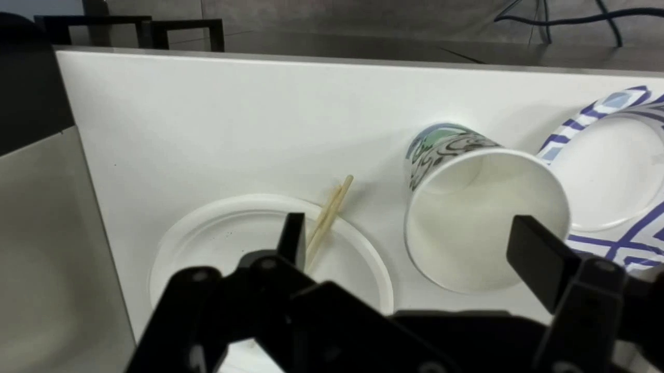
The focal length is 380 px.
Question: Which one is less deep in the scene, the patterned plate at pixel (586, 119) or the surface at (149, 96)?
Answer: The patterned plate at pixel (586, 119)

Question: Along the viewing direction, how far away is the desk at pixel (249, 119), in centimeters?
Answer: 30.0 centimetres

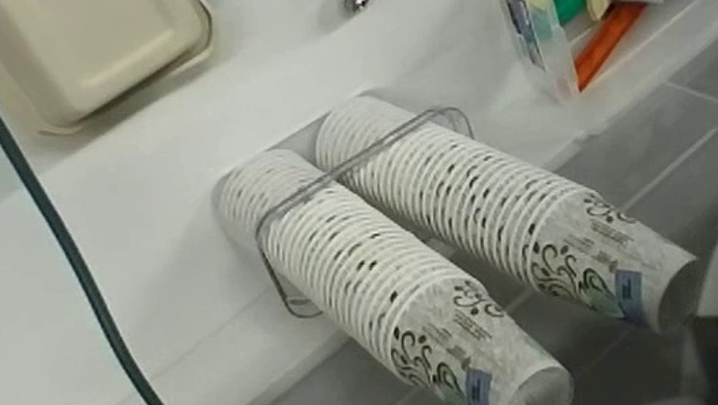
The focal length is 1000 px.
Question: Which one is less deep in the scene, the surface at (275, 104) or the surface at (406, 284)?
Answer: The surface at (406, 284)

Question: Along the viewing direction, how far away is the surface at (56, 359), in centimeters?
Answer: 87.8 centimetres

